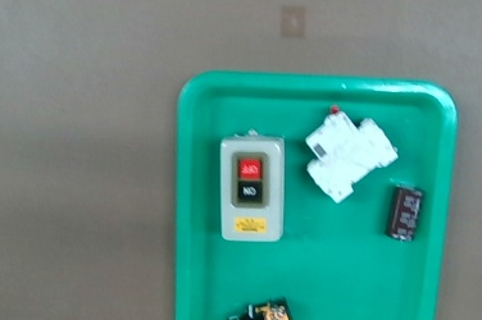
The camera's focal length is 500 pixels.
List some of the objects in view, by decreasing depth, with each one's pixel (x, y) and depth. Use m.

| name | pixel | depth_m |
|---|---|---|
| white circuit breaker | [345, 152] | 0.457 |
| white circuit breaker | [251, 164] | 0.450 |

